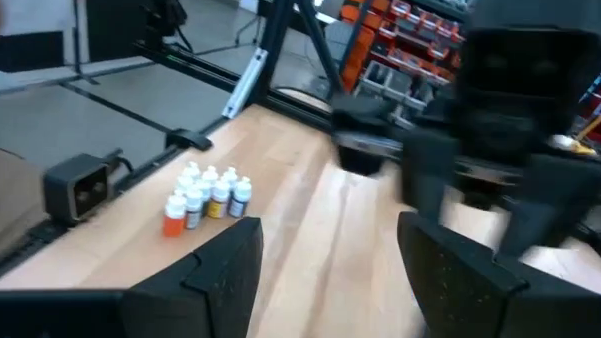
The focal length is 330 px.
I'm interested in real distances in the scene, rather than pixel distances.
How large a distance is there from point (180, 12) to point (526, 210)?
0.732 metres

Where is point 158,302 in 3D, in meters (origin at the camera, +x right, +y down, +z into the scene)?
(-0.019, 0.018, 0.043)

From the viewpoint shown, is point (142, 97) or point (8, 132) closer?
point (8, 132)

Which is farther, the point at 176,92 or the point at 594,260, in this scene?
the point at 176,92

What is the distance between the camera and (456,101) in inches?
6.80

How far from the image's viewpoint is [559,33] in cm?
12.6

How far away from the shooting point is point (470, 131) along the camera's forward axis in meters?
0.168

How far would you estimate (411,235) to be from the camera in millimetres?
96

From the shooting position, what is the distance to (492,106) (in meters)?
0.164

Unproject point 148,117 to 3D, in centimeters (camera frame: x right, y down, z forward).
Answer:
(-97.4, -33.0, 207.1)

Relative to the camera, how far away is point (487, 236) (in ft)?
1.706

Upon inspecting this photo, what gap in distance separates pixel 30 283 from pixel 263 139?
0.364 m

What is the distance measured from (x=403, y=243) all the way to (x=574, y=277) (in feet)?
1.899

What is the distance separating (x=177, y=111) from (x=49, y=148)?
2.802ft

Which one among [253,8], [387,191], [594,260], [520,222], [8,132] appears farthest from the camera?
[253,8]

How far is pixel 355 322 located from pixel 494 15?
10.47 inches

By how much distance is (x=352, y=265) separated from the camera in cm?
36.3

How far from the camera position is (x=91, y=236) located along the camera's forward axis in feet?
0.932

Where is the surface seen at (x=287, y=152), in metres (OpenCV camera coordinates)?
(-0.021, -0.027, 0.535)

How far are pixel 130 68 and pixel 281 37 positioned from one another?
2492 millimetres

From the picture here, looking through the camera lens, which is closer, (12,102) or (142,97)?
(12,102)

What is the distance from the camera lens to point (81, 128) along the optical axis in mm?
1744

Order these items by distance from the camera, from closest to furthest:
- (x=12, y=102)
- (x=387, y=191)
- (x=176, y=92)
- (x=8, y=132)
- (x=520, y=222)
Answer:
(x=520, y=222) < (x=387, y=191) < (x=8, y=132) < (x=12, y=102) < (x=176, y=92)
